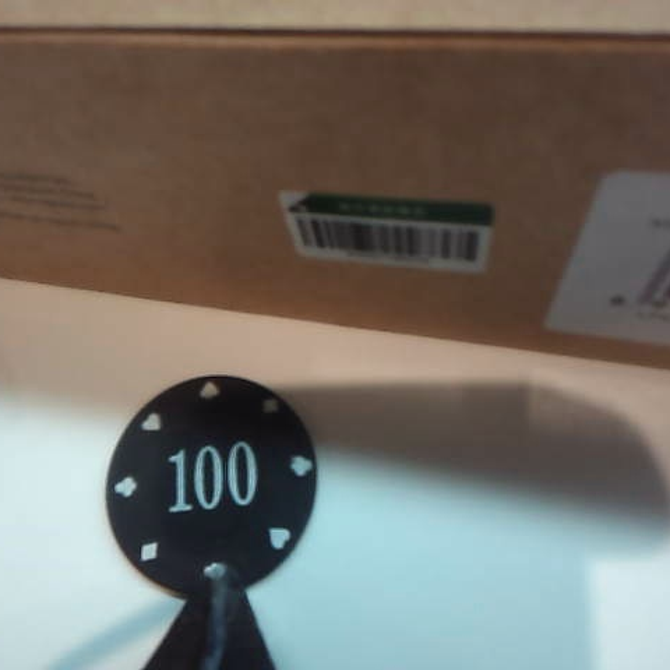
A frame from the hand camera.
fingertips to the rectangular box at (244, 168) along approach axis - 2 cm
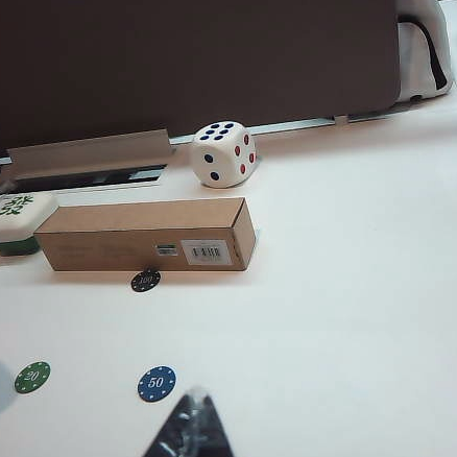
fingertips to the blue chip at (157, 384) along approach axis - 25 cm
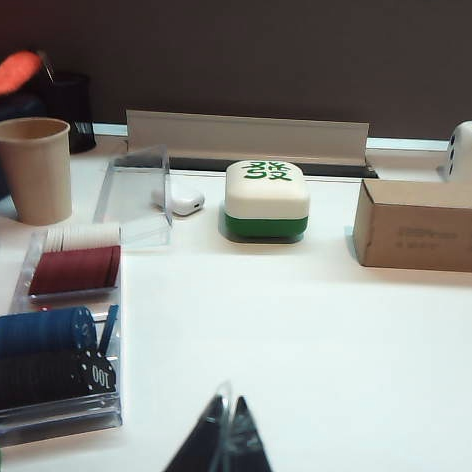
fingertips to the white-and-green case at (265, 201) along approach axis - 34 cm
